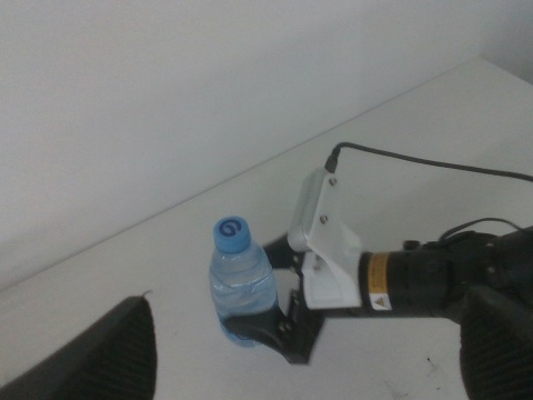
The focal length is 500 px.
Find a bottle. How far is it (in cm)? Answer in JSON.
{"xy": [242, 282], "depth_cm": 44.6}
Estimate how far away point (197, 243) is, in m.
0.638
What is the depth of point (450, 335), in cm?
52.8
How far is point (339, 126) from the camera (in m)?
0.779
